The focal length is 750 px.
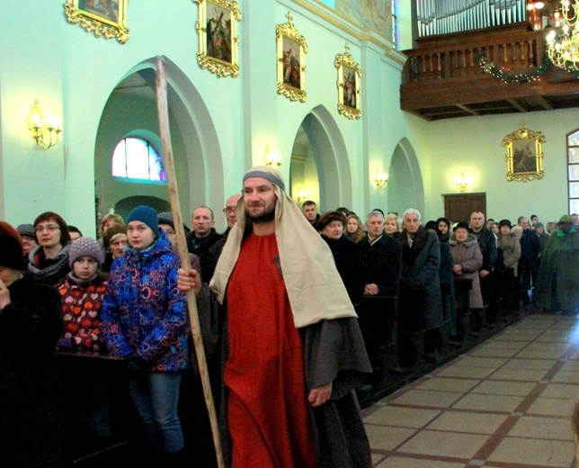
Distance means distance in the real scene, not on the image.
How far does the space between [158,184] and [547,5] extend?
457 inches

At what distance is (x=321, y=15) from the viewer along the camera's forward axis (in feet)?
50.6

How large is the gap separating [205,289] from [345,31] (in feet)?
46.1

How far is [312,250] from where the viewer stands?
341 cm

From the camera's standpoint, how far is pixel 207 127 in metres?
12.5

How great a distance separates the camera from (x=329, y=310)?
3318mm

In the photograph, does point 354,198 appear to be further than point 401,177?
No

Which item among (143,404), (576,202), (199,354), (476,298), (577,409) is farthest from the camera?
(576,202)

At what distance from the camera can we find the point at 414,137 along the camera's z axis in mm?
20922

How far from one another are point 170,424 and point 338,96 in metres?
12.9

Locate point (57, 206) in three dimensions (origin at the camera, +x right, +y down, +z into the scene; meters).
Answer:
(-2.81, -0.33, 9.08)

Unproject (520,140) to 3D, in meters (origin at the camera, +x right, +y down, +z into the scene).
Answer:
(6.43, -2.59, 20.91)

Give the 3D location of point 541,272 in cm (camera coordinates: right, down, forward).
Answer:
(458, 69, 1361)

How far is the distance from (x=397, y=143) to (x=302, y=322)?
16.9 m

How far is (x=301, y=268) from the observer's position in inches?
134

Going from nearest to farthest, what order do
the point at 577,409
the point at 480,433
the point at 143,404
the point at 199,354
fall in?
the point at 577,409 → the point at 199,354 → the point at 143,404 → the point at 480,433

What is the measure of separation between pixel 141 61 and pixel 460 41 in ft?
37.5

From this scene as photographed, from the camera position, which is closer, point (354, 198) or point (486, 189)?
point (354, 198)

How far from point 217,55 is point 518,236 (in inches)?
260

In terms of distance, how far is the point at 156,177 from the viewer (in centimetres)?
1880

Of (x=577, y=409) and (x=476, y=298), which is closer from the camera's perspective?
(x=577, y=409)

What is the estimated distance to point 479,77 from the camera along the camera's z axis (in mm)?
18797

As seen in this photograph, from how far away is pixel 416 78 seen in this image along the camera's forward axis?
1986cm
